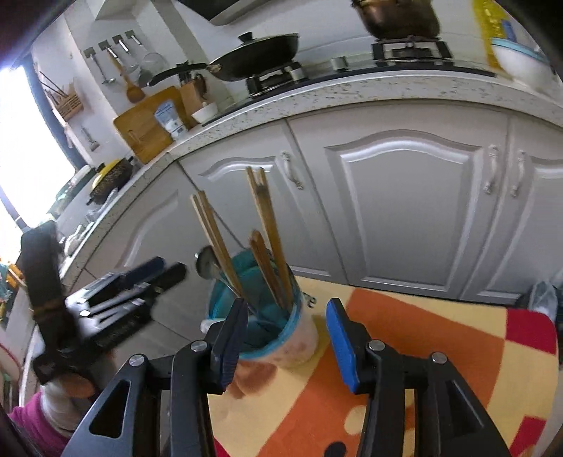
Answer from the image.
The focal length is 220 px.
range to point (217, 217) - 0.821 m.
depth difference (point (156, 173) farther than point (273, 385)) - 0.295 m.
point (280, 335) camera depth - 0.200 m.
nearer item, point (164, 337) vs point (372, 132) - Point (372, 132).
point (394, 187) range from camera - 0.402 m.
